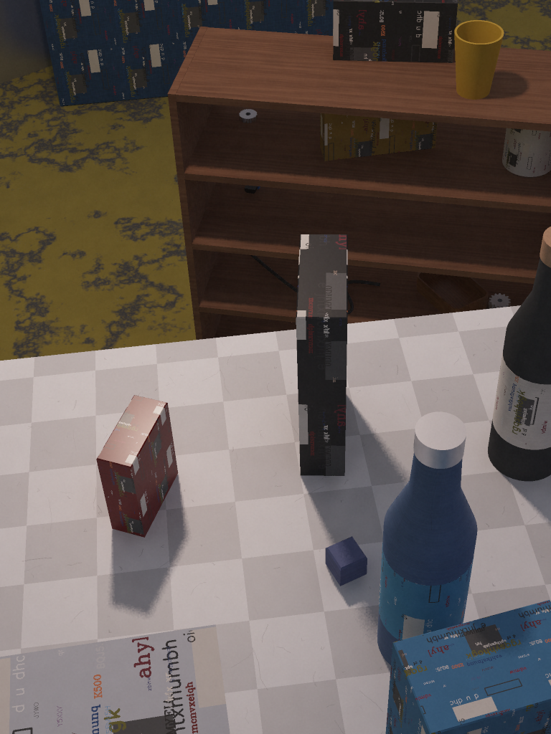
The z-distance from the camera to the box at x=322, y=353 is 830 millimetres.
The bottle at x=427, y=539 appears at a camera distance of 695 millimetres.
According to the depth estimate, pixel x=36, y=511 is 916 millimetres from the camera.
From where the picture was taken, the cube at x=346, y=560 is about 844 millimetres away.
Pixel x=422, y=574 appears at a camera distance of 712 millimetres.
